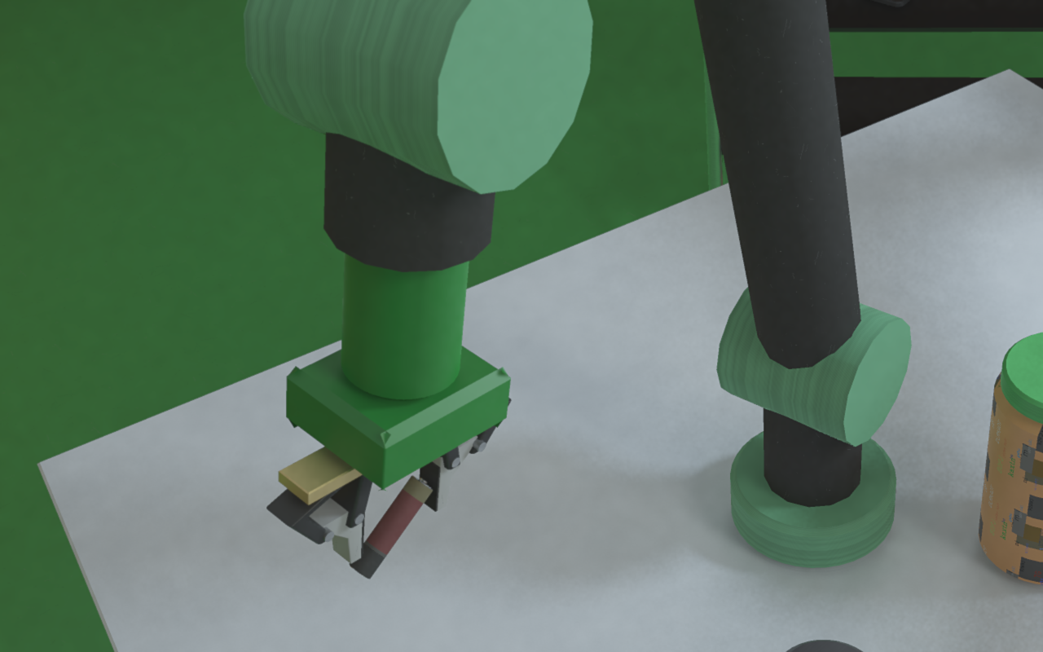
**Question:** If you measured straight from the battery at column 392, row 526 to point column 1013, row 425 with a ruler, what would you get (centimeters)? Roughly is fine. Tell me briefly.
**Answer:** Around 40 cm, point to point.

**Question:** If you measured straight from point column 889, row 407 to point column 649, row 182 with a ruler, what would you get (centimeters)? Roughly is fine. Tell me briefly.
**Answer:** Around 201 cm, point to point.

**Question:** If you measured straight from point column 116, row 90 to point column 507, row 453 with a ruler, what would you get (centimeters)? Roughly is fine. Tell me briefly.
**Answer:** Around 253 cm, point to point.

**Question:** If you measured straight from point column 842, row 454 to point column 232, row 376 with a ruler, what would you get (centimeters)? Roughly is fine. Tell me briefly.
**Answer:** Around 181 cm, point to point.

